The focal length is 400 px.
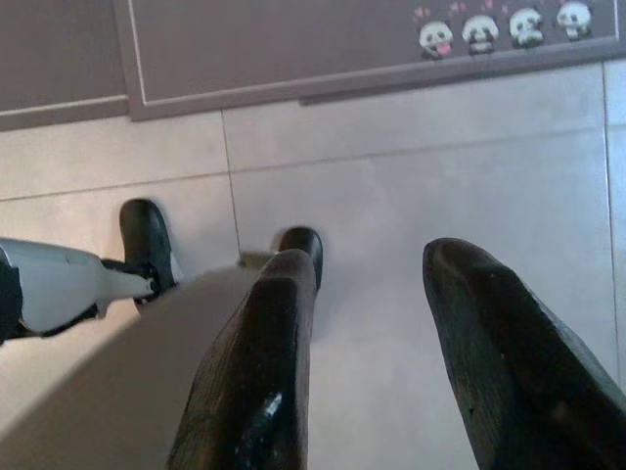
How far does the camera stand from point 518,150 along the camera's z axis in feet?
1.913

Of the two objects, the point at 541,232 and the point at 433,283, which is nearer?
the point at 433,283

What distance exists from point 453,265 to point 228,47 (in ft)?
1.961

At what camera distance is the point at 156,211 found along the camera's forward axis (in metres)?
0.626

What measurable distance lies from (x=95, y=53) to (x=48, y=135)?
0.151 meters

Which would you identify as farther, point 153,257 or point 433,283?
point 153,257

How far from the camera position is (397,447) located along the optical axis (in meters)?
0.637

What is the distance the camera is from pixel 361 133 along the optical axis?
0.594 m

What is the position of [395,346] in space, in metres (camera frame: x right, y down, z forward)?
(0.129, 0.185, 0.620)

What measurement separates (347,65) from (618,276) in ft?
1.706

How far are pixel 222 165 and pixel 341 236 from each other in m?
0.216

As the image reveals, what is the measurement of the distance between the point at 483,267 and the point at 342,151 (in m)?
0.537

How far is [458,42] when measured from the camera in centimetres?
56.5

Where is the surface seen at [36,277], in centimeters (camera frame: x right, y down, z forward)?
(-24.6, 4.4, 34.6)

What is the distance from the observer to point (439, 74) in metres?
0.573

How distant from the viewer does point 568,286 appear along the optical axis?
0.603 metres

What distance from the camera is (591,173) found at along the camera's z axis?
583 mm

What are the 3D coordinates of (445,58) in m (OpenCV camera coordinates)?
(0.190, -0.246, 0.569)

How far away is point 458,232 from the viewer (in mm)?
600

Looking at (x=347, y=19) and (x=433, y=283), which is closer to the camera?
(x=433, y=283)

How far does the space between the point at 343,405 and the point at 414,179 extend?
37.8cm
